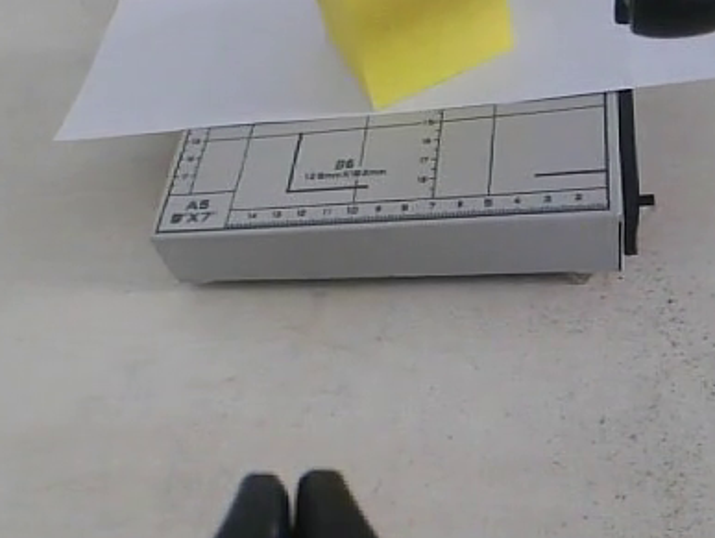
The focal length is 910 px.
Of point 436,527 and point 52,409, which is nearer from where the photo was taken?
point 436,527

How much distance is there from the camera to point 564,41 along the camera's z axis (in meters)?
0.369

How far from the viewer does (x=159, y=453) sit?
342 mm

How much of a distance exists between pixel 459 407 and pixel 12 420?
184 mm

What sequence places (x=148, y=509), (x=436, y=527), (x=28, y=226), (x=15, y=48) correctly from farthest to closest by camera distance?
(x=15, y=48) > (x=28, y=226) > (x=148, y=509) > (x=436, y=527)

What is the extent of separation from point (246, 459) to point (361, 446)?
0.043 meters

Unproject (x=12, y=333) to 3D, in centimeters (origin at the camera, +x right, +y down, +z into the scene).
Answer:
(-15.5, 2.9, 39.9)

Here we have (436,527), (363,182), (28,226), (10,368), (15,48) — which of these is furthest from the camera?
(15,48)

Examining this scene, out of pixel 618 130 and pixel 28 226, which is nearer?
pixel 618 130

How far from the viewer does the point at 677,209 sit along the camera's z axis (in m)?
0.356

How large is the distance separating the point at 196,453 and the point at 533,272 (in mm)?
143

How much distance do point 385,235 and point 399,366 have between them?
0.049 metres

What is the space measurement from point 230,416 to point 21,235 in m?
0.164

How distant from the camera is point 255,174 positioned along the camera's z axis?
0.368 meters

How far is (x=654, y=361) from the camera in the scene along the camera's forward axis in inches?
12.60

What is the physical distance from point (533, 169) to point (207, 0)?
20.4 centimetres

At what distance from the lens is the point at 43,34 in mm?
541

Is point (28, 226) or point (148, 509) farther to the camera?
point (28, 226)

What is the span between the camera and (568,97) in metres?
0.352

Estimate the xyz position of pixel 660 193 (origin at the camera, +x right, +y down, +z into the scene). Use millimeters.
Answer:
(116, -29, 363)

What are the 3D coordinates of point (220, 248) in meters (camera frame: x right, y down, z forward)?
(-0.054, -0.008, 0.360)

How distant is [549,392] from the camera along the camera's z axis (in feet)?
1.054

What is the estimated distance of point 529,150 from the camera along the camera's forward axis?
340 mm
